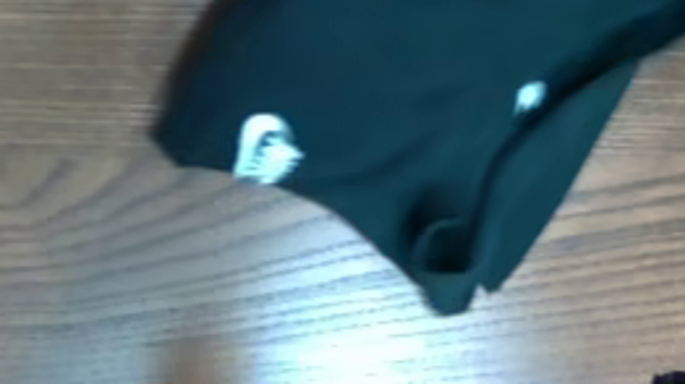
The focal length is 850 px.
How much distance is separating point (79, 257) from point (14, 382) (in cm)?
7.0

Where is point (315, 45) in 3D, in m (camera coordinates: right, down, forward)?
(-0.012, -0.063, 0.358)

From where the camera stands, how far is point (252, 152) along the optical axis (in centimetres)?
36.4

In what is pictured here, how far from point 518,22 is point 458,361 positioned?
166mm

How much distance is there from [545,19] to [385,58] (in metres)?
0.072

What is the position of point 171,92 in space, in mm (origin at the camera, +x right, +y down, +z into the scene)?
(-76, -44, 370)

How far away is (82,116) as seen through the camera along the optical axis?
36.9 centimetres

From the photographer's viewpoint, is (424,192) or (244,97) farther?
(424,192)

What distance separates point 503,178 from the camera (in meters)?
0.387

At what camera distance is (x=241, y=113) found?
35.9cm

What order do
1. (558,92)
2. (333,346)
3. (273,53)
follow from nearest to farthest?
(273,53)
(558,92)
(333,346)

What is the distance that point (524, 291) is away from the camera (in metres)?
0.417

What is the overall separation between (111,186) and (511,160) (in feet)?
0.589

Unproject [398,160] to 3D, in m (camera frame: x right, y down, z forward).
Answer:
(0.024, -0.015, 0.380)

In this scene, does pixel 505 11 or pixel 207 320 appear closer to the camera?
pixel 505 11

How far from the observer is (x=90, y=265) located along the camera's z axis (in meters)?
0.390

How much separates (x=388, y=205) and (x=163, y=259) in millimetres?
106

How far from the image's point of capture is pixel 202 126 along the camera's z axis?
36.2 centimetres

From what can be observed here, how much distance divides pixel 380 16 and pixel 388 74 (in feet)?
0.082

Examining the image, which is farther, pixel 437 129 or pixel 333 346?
pixel 333 346

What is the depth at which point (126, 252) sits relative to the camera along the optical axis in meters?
0.390

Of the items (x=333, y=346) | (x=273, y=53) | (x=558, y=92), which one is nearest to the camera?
(x=273, y=53)

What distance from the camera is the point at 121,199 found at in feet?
1.254
